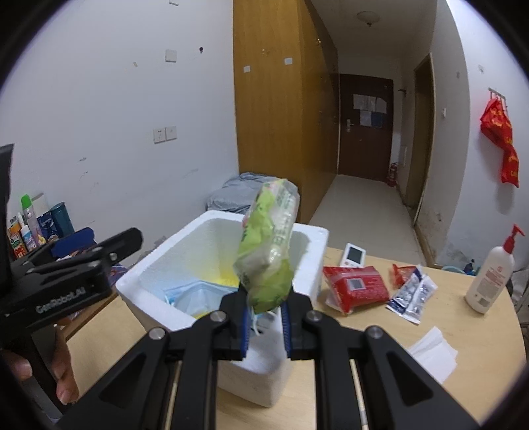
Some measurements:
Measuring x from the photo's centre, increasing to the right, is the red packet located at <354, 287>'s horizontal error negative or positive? positive
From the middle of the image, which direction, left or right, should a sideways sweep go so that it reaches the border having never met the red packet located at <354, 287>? left
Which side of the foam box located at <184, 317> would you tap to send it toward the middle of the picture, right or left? left
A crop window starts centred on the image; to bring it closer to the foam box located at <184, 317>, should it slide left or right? left
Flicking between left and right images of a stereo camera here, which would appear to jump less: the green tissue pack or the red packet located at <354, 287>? the red packet
